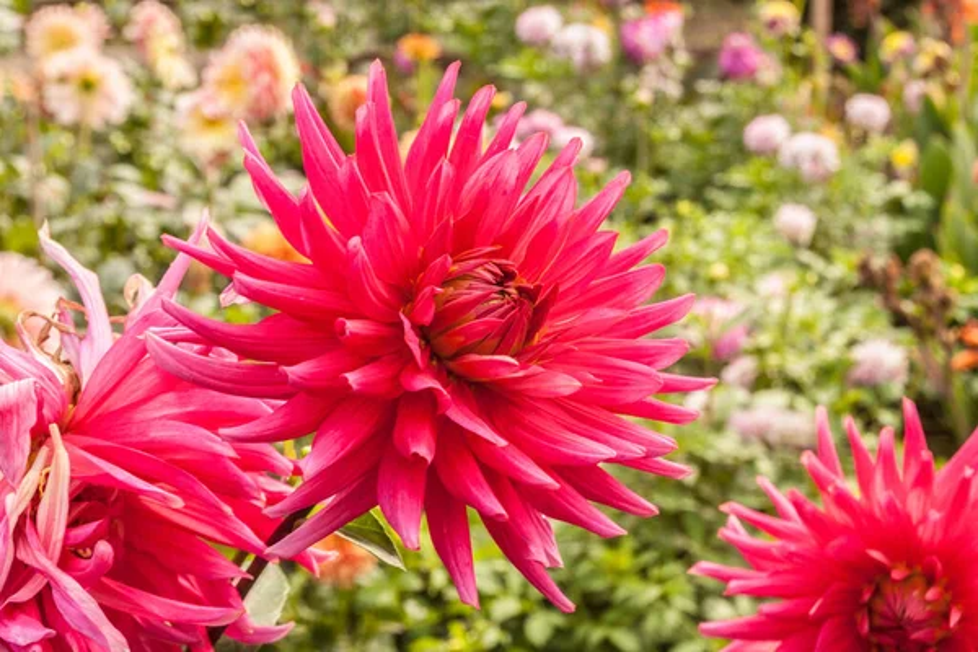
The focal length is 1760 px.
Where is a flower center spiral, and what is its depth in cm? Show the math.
Pixel: (484, 312)
Opposite edges: (426, 330), (540, 294)
Apparent size = sqrt((540 - 426)**2 + (330 - 294)**2) = 120 px
True size ~ 3.4 cm
Depth = focal length * true size / apparent size = 1760 * 3.4 / 120 = 49.9 cm
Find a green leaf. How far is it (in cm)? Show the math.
Pixel: (374, 538)
Opposite edges: (349, 522), (403, 563)
Apparent size = sqrt((403 - 349)**2 + (563 - 522)**2) = 68 px
True size ~ 2.0 cm
Depth = focal length * true size / apparent size = 1760 * 2.0 / 68 = 51.8 cm
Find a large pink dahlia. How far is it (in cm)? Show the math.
Pixel: (449, 338)
Opposite edges: (243, 137), (649, 514)
Apparent size = sqrt((649 - 243)**2 + (514 - 137)**2) = 554 px
True size ~ 15.3 cm
Depth = focal length * true size / apparent size = 1760 * 15.3 / 554 = 48.6 cm
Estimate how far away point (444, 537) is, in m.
0.480
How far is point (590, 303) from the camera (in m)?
0.507
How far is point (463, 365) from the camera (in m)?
0.493
